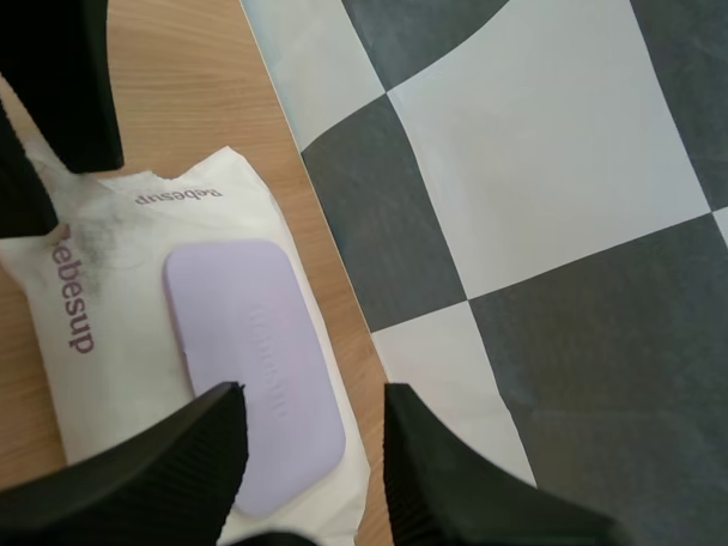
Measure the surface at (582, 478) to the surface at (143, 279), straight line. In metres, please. 0.258 metres
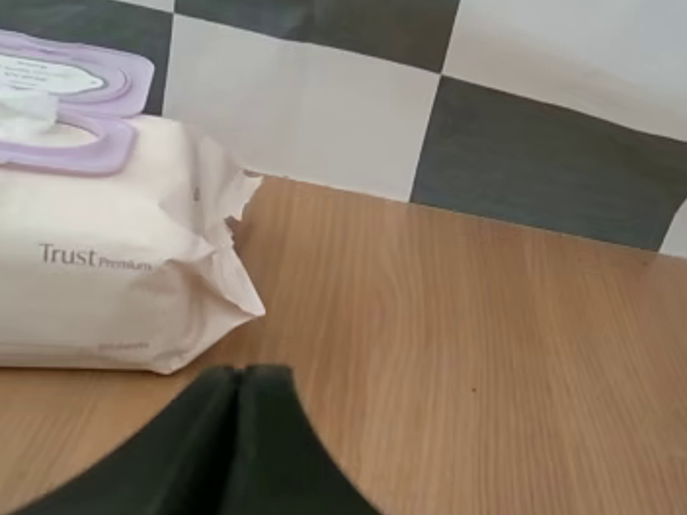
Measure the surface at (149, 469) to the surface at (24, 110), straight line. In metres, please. 0.243 metres
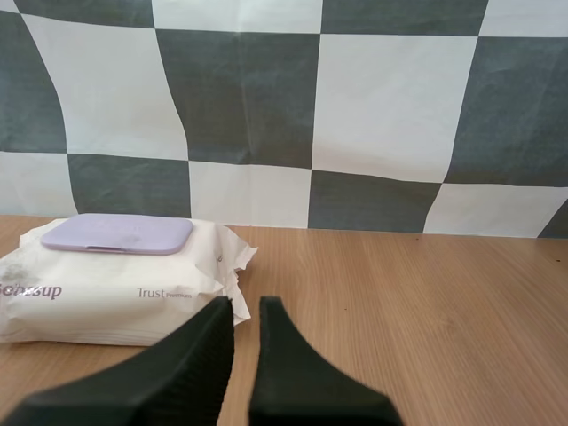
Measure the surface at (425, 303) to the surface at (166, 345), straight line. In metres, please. 0.320 metres
